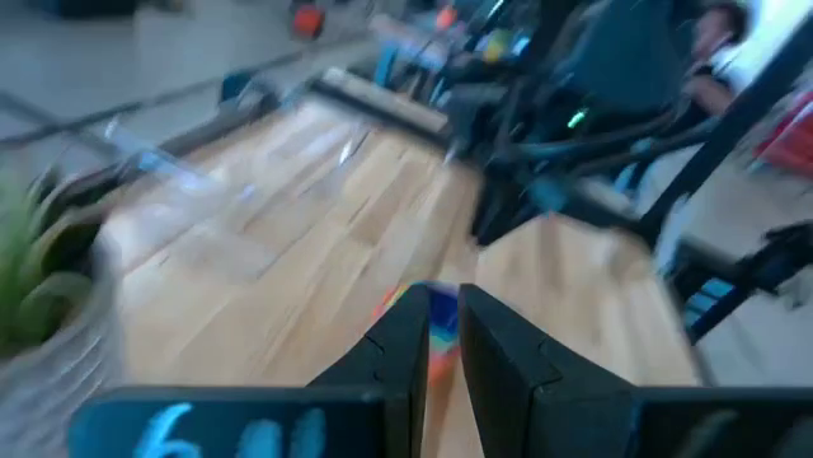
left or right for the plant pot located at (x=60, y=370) left
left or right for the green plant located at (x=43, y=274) left
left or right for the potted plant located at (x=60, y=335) left
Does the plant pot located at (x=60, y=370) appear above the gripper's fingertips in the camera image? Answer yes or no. no
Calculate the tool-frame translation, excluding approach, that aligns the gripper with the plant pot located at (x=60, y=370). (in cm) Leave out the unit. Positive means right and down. [-17.2, 6.9]
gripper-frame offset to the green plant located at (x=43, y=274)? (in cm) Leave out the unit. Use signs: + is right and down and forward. [-17.8, 2.6, 7.2]
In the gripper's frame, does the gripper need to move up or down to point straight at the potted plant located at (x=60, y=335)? down
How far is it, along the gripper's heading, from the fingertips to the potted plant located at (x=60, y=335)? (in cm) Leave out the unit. 6.2
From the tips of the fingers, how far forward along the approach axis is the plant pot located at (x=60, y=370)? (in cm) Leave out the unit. 5.8
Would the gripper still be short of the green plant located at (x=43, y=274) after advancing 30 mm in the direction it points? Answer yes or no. yes
